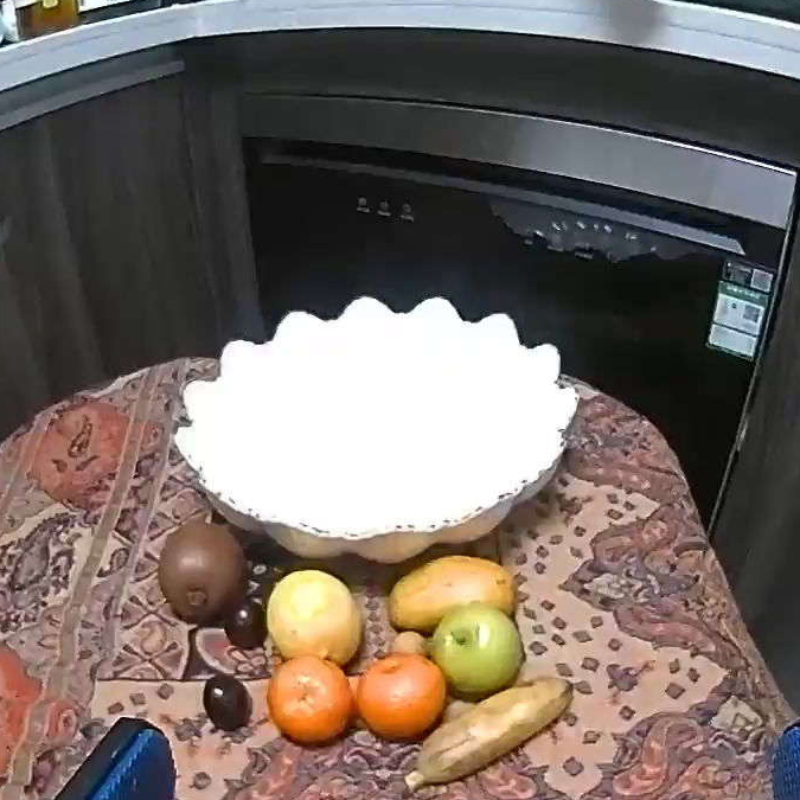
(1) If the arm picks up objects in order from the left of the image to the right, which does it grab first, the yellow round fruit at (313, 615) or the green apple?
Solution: The yellow round fruit
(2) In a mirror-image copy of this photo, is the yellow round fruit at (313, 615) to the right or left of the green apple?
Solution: Right
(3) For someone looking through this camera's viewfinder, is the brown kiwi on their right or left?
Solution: Left
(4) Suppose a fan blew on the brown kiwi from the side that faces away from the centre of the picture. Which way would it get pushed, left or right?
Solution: Right
